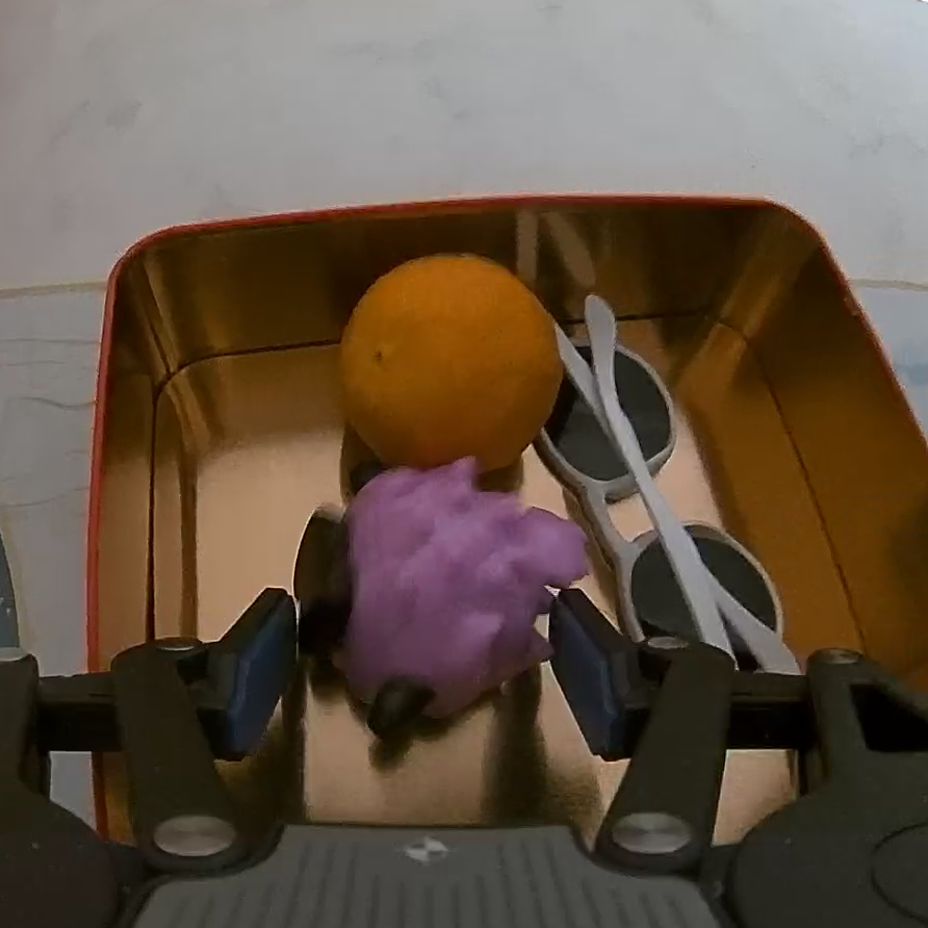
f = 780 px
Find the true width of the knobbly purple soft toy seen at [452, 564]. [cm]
3.7
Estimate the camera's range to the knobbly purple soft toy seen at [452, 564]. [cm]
13.9
